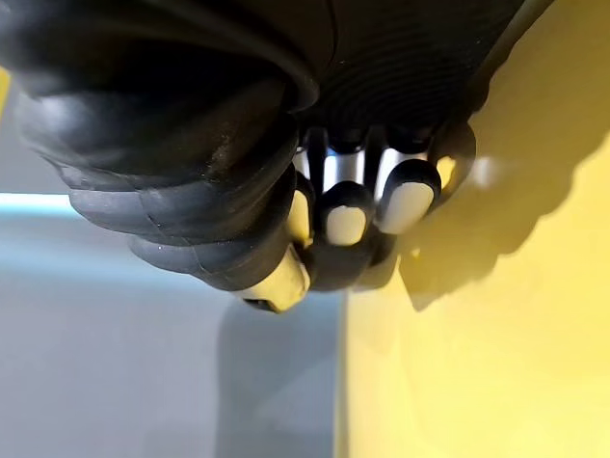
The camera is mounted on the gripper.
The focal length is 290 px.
> Let me know the depth of the surface at column 488, row 289. Answer in a sentence.
The estimated depth of the surface at column 488, row 289 from the camera is 116 mm.
> Does the surface at column 243, row 160 or the surface at column 512, row 210 sit farther from the camera? Answer in a sentence.
Of the surface at column 243, row 160 and the surface at column 512, row 210, the one with the larger depth is the surface at column 512, row 210.
> which one closer to camera, the surface at column 404, row 202 or the surface at column 352, row 56? Answer in a sentence.
Between the surface at column 404, row 202 and the surface at column 352, row 56, the one more in the foreground is the surface at column 352, row 56.
> which one is more distant the surface at column 563, row 360 or the surface at column 476, row 298
Answer in a sentence.
Checking the surface at column 563, row 360 against the surface at column 476, row 298, the farther from the camera turns out to be the surface at column 476, row 298.
